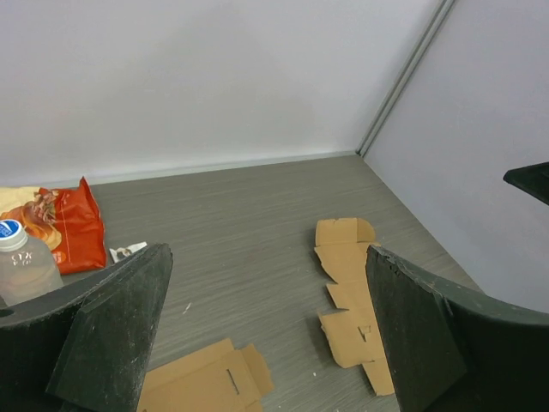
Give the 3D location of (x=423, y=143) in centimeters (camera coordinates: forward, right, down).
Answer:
(93.3, 41.2, -17.8)

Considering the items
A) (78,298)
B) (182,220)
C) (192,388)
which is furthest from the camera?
(182,220)

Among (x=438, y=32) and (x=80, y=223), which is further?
(x=438, y=32)

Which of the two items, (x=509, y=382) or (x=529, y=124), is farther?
(x=529, y=124)

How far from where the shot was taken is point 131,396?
107mm

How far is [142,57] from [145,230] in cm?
31.5

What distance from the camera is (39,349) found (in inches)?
2.55

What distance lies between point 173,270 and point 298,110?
50.2cm

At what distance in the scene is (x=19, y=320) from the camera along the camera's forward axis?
64 millimetres

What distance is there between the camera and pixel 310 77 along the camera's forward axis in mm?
801

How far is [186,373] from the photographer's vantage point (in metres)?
0.499

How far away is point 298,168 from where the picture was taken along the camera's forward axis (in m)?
0.930

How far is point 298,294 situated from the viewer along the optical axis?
0.651m

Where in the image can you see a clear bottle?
[26, 262]

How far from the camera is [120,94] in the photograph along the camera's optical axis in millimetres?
611

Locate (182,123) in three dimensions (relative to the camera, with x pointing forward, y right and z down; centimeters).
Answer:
(71.9, -19.9, -18.1)

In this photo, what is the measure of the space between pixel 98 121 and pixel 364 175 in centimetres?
70.8

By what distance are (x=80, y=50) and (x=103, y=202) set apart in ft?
0.912
